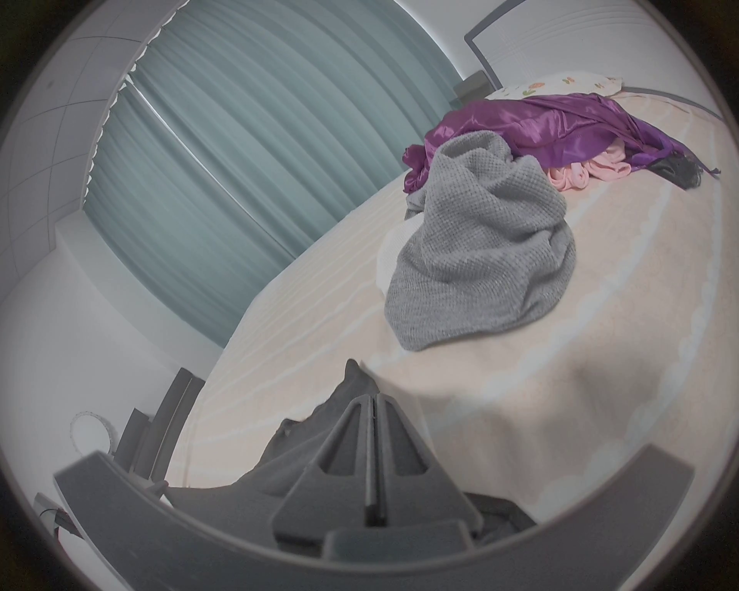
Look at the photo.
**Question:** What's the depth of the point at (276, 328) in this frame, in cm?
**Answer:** About 47 cm

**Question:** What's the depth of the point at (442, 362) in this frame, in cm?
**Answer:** About 15 cm

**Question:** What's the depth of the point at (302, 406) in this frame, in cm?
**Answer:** About 22 cm

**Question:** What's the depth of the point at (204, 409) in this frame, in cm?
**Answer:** About 47 cm

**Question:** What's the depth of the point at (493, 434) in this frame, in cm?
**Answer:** About 9 cm

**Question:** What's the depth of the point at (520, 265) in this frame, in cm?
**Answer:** About 10 cm

